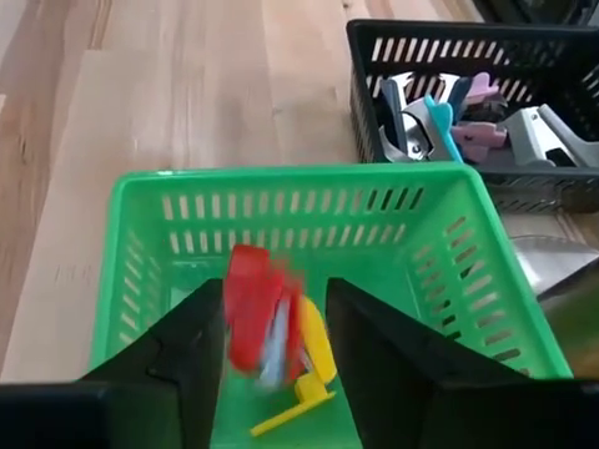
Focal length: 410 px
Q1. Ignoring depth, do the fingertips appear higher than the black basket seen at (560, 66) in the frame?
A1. No.

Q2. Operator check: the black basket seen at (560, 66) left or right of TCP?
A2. Right, that's it.

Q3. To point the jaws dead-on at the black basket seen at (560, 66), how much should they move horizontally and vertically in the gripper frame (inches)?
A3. Move 7.3 in to the right and 2.4 in up.

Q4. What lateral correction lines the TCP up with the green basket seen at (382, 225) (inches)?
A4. Close to 2.2 in to the right.

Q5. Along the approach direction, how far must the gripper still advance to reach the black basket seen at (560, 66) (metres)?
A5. About 0.174 m along the axis.

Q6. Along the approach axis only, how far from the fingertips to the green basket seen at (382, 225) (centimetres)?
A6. Roughly 8.6 cm ahead of the tips.

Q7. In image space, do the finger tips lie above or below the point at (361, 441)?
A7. The finger tips appear above the point at (361, 441) in the 2D image.

